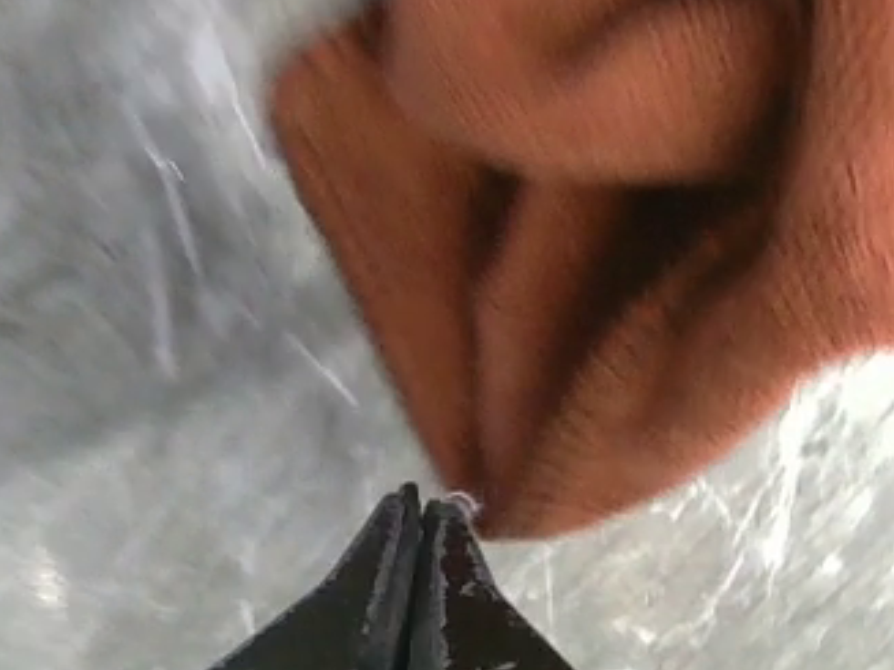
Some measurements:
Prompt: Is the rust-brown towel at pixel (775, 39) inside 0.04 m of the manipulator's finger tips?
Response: no

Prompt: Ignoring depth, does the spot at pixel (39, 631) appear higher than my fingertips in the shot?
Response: no

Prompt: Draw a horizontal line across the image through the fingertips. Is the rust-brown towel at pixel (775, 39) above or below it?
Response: above

